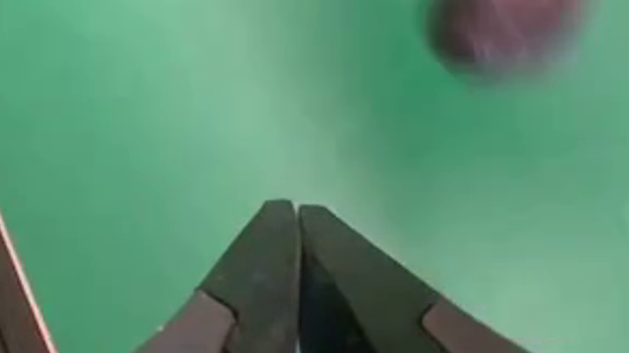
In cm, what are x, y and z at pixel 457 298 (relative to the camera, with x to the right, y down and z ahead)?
(4.1, 3.5, 21.7)

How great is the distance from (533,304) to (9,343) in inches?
6.40

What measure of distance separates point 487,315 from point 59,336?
13.1 centimetres

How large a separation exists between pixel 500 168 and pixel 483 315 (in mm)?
46

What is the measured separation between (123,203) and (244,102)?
5.4cm

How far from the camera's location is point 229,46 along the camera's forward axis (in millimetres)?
247

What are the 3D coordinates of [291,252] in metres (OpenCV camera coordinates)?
(-0.003, 0.009, 0.087)

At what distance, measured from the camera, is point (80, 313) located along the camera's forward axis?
8.69 inches

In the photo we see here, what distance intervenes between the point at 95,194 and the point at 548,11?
0.524 feet

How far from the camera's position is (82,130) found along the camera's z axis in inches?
9.46

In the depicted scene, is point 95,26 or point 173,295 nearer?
point 173,295

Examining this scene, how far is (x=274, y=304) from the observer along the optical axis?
0.07 m

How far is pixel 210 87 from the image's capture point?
0.797 feet

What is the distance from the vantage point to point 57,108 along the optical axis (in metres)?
0.24

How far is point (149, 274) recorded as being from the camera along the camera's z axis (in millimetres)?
224

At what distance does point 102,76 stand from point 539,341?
0.17 metres

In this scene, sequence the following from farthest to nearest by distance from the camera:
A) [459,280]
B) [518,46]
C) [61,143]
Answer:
1. [61,143]
2. [459,280]
3. [518,46]

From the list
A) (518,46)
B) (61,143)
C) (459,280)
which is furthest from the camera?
(61,143)

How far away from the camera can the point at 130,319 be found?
219mm

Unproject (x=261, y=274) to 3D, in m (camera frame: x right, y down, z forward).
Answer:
(-0.006, 0.011, 0.079)

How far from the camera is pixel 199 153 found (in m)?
0.23

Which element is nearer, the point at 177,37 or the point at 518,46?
the point at 518,46

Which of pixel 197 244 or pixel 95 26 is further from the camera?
pixel 95 26
